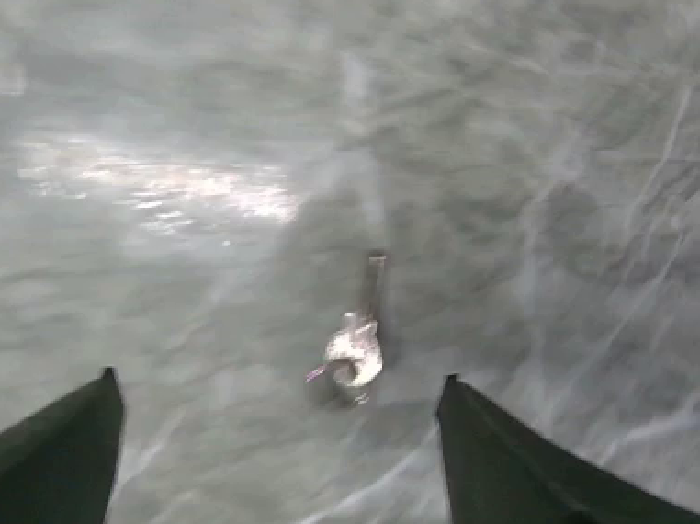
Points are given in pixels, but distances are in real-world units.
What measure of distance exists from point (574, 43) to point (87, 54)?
0.110 m

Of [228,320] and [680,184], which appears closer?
[680,184]

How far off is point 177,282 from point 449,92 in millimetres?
84

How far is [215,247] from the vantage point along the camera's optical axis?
180 mm

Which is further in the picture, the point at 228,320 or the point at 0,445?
the point at 228,320

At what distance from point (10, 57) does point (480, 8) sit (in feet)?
0.379

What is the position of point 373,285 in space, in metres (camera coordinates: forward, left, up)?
(0.172, -0.005, -0.006)

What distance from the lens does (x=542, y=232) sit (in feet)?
0.514

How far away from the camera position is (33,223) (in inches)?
7.65

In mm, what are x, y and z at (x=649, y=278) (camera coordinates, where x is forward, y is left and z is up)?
(153, -62, -4)

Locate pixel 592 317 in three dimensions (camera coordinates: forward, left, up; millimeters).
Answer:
(159, -52, -12)

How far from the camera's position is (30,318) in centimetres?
20.7

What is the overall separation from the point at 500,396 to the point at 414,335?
0.025m

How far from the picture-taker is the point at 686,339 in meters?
0.156

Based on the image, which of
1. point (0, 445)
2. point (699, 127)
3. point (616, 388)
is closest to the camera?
point (0, 445)

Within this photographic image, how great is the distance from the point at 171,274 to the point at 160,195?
21 mm

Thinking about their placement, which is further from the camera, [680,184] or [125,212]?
[125,212]

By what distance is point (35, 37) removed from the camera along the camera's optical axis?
17.4cm

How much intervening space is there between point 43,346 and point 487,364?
13.0 centimetres

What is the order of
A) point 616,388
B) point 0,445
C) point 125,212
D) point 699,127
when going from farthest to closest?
point 125,212 > point 616,388 > point 699,127 > point 0,445

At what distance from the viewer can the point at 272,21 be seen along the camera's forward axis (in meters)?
0.157

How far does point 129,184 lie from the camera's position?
18.2 cm

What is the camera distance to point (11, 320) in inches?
8.24
